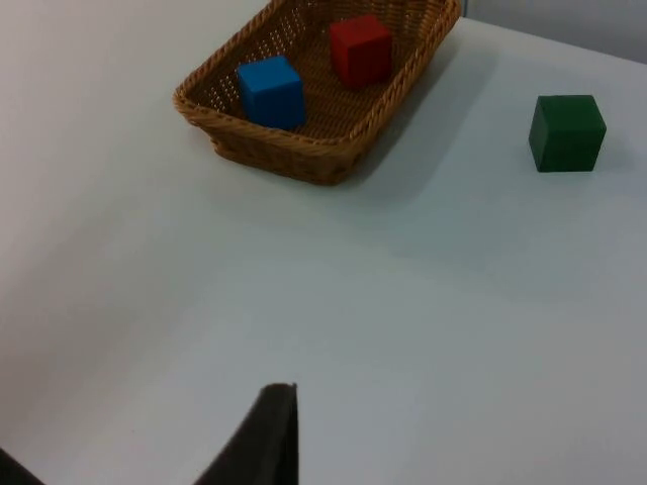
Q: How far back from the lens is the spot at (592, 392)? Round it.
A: 42 cm
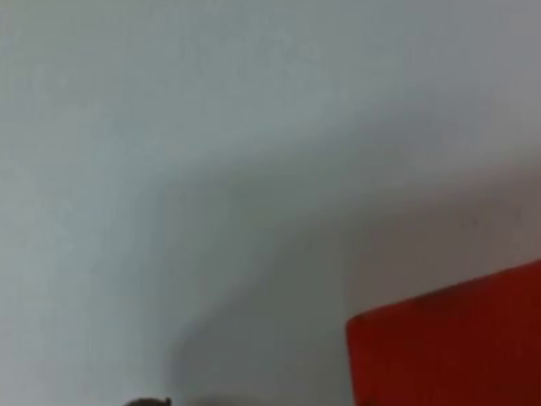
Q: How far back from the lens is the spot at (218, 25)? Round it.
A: 11 cm
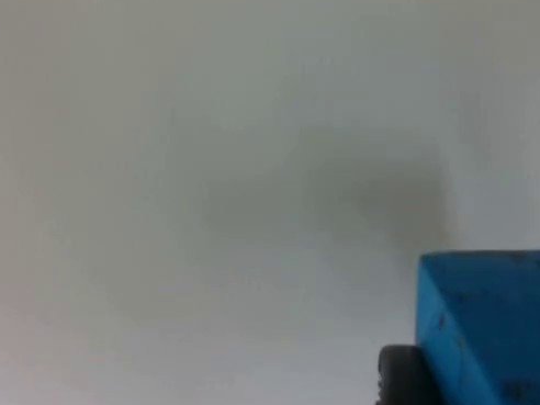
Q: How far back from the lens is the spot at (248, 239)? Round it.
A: 16 cm
